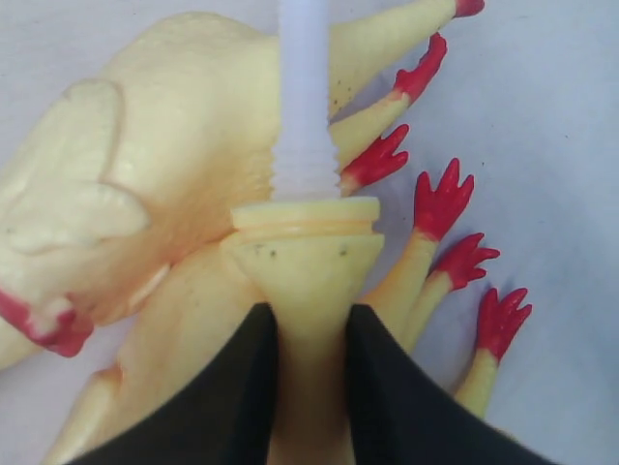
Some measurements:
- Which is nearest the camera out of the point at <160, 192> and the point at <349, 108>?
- the point at <160, 192>
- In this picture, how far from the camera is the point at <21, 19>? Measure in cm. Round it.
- 19 centimeters
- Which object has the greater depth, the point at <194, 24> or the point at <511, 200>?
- the point at <511, 200>
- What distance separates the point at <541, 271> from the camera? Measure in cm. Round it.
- 31 centimeters
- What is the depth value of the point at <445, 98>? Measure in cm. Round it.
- 30 centimeters
